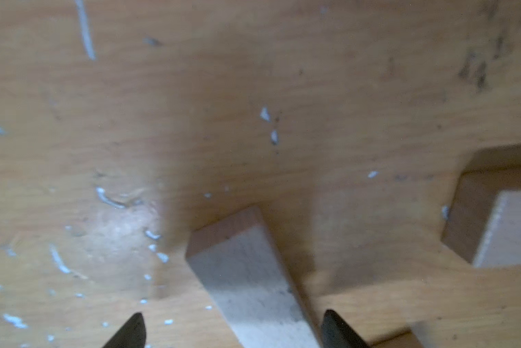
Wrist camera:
Q: Left or right: which way must the jaws travel to line up with the plain wooden block seen at x=500, y=225?
A: right
